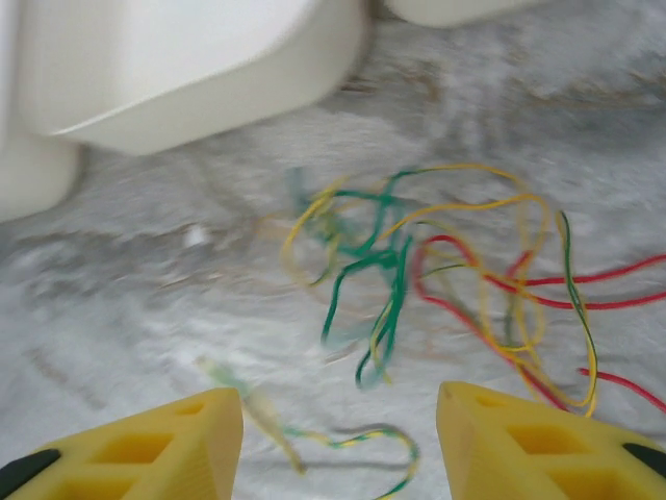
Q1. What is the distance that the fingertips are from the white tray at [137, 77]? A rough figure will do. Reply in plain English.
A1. It's 376 mm.

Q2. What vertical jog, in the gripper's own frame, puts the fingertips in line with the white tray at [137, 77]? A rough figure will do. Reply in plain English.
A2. It's 58 mm up.

